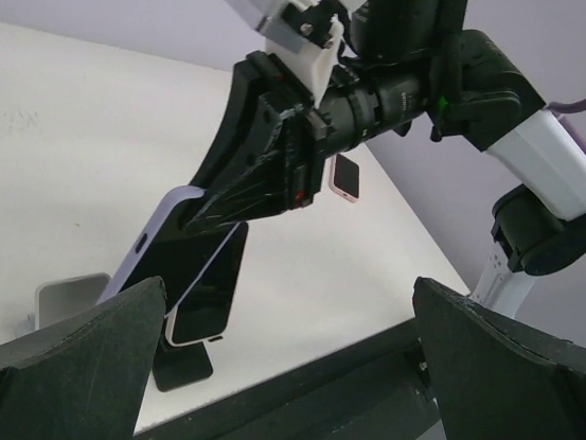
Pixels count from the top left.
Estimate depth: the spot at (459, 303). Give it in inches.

Roughly 4.4 in.

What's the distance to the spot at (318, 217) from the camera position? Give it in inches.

Roughly 33.0 in.

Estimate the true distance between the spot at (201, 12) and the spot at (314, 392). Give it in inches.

Roughly 29.3 in.

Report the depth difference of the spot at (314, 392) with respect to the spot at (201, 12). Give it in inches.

Roughly -10.8 in.

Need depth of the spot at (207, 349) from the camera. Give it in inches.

Roughly 20.9 in.

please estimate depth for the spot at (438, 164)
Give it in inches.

Roughly 42.1 in.

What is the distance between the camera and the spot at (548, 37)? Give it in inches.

Roughly 34.5 in.

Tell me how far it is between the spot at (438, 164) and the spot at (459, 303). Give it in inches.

Roughly 40.4 in.

